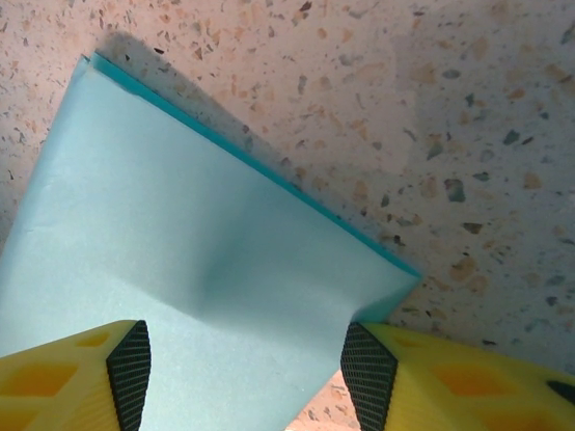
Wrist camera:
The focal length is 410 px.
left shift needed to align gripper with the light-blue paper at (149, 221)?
yes

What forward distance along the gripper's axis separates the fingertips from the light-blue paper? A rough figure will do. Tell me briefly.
23 millimeters.

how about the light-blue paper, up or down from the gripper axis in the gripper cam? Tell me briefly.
Shift up.

